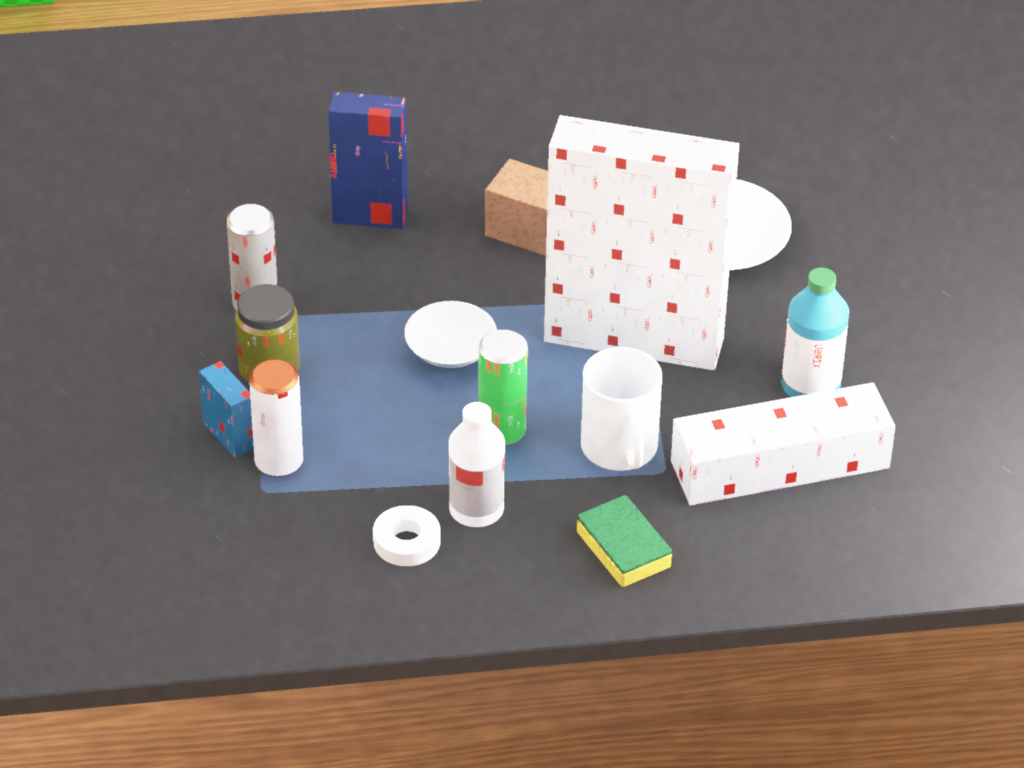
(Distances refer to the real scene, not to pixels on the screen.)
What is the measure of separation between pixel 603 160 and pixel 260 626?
0.625 m

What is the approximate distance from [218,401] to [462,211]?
48.1 centimetres

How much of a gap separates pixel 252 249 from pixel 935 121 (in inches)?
35.84

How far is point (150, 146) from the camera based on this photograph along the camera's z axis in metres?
3.850

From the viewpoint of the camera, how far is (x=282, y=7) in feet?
16.812

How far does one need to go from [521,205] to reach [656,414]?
1.233ft

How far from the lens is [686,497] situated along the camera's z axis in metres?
3.429

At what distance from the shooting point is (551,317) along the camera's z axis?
3576mm

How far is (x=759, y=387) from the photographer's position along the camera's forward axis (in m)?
3.556

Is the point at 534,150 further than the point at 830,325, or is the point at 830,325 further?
the point at 534,150

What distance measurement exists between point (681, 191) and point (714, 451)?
285mm

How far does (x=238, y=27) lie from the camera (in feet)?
13.200

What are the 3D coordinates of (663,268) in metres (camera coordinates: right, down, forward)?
(0.169, -0.128, 3.485)

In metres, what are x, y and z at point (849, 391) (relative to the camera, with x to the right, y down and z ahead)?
(0.372, 0.008, 3.457)

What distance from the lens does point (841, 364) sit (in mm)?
3520

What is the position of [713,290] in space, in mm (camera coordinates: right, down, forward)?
(225, -104, 3490)

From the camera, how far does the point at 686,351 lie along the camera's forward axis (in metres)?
3.563

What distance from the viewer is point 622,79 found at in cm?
395.6

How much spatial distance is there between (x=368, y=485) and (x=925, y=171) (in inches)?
33.75

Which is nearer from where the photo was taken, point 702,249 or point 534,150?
point 702,249

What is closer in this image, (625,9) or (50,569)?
(50,569)
